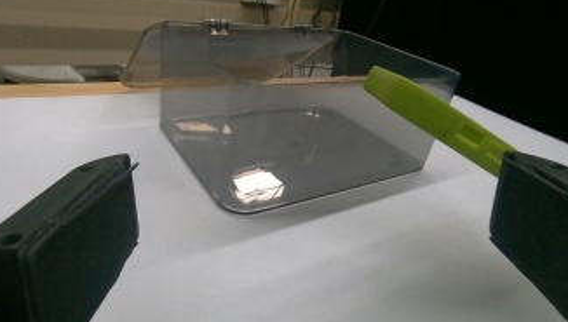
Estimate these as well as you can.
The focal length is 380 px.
The z-distance from the camera to pixel (25, 33) is 46.6 inches.
Pixel (58, 155) appears at a camera distance of 11.5 inches.
The camera is separated from pixel (253, 26) by 15.0 inches.
The distance between the camera and pixel (401, 176) comes out to 14.2 inches.
